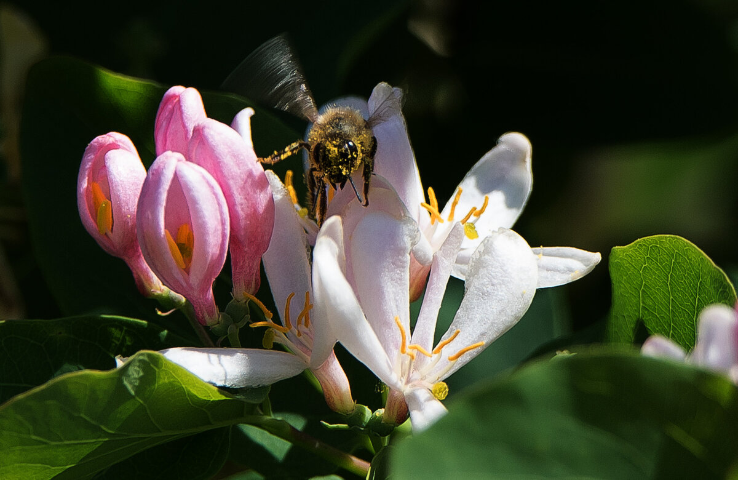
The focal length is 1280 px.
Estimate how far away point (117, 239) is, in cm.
9.3
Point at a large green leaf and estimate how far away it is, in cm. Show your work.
Location: (56, 168)
Endpoints: (78, 312), (109, 71)
Apparent span = sqrt((109 - 78)^2 + (312 - 71)^2) = 243 px
True span ≈ 2.1 cm
Depth = focal length * true span / apparent span = 1280 * 2.1 / 243 = 11.1 cm
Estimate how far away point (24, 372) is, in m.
0.09
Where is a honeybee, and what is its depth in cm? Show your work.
Location: (326, 128)
Endpoints: (252, 53), (368, 204)
Apparent span = sqrt((368 - 252)^2 + (204 - 53)^2) = 190 px
True span ≈ 1.5 cm
Depth = focal length * true span / apparent span = 1280 * 1.5 / 190 = 10.1 cm
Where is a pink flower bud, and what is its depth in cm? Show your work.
Location: (237, 197)
Endpoints: (218, 122), (258, 287)
Apparent span = sqrt((258 - 218)^2 + (287 - 122)^2) = 170 px
True span ≈ 1.2 cm
Depth = focal length * true span / apparent span = 1280 * 1.2 / 170 = 9.0 cm
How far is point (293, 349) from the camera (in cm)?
9.4
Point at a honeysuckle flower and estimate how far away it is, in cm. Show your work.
Location: (470, 198)
Endpoints: (337, 103), (583, 276)
Apparent span = sqrt((583 - 337)^2 + (276 - 103)^2) = 301 px
True span ≈ 2.4 cm
Depth = focal length * true span / apparent span = 1280 * 2.4 / 301 = 10.2 cm
